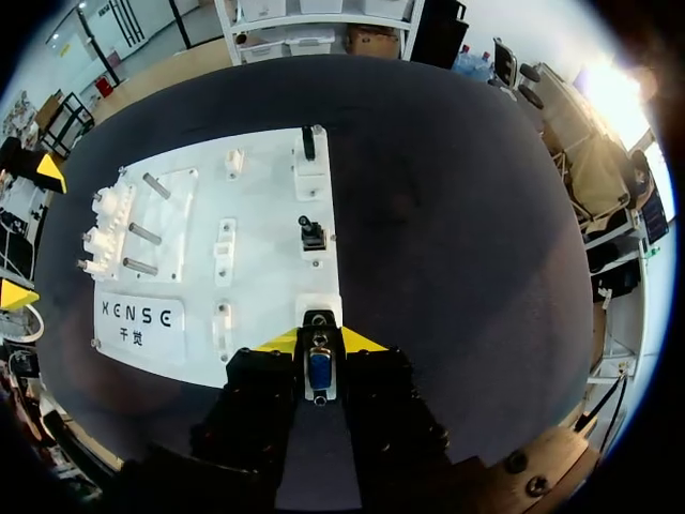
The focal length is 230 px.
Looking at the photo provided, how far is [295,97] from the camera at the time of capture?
0.242 metres

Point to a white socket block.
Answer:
(317, 301)

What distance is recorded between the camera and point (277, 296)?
169mm

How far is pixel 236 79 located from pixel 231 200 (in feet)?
0.804

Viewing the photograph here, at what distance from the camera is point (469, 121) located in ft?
0.791

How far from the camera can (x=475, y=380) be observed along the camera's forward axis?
0.151 meters

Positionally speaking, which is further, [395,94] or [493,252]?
[395,94]

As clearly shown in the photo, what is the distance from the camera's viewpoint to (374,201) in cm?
19.8

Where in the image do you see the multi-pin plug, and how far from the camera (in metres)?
(318,368), 0.083 metres

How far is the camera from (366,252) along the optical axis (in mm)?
185

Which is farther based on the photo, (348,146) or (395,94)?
(395,94)

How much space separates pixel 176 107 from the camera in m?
0.249

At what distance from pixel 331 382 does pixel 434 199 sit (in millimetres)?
186

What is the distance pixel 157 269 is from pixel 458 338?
280 mm

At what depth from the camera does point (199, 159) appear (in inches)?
8.20

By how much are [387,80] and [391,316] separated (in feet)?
1.054

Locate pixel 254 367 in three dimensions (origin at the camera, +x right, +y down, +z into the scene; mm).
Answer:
(-25, 39, 65)

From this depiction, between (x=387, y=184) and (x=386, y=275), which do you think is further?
(x=387, y=184)

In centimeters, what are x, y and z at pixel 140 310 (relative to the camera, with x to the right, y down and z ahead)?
(-18.6, 5.9, 16.0)
